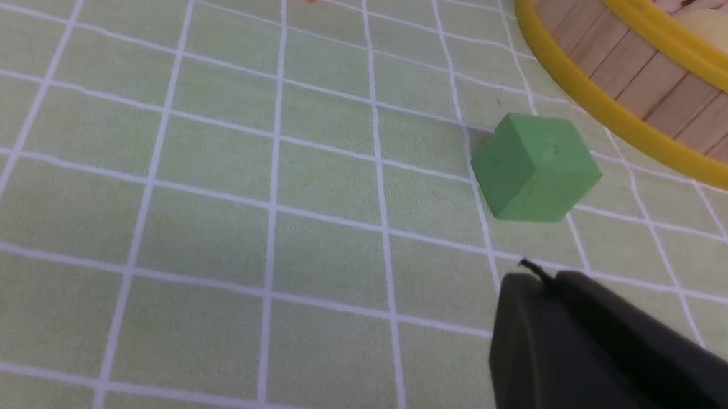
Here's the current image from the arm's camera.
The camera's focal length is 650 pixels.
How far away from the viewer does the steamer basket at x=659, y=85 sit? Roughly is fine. 34 cm
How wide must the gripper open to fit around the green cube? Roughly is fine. 5 cm
